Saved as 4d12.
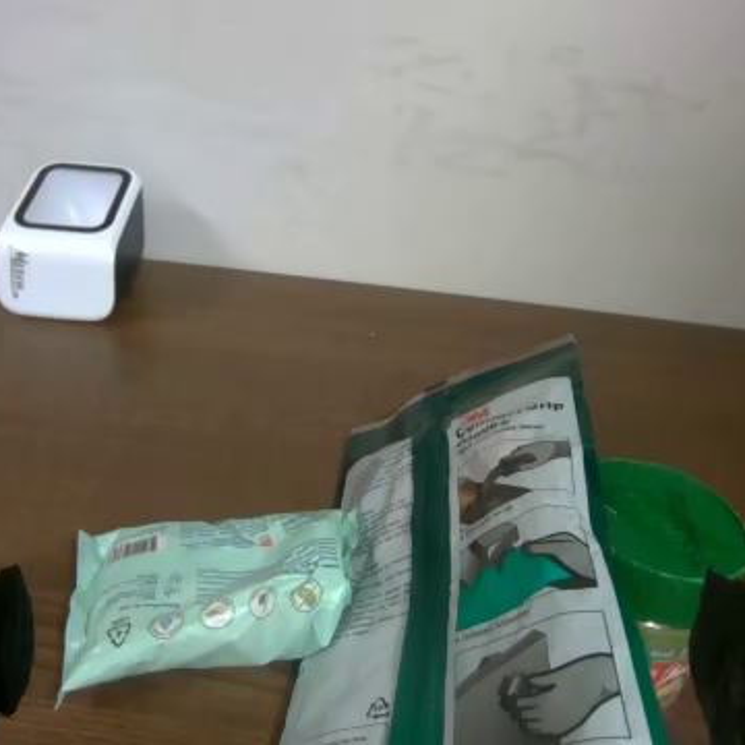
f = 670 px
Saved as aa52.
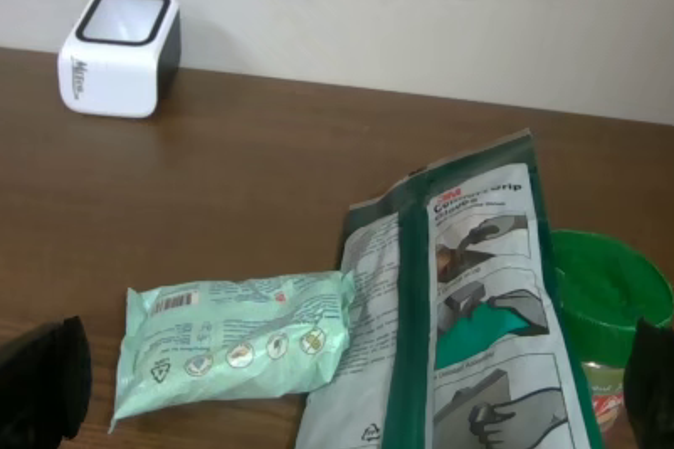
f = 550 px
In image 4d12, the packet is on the left.
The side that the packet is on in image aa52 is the right.
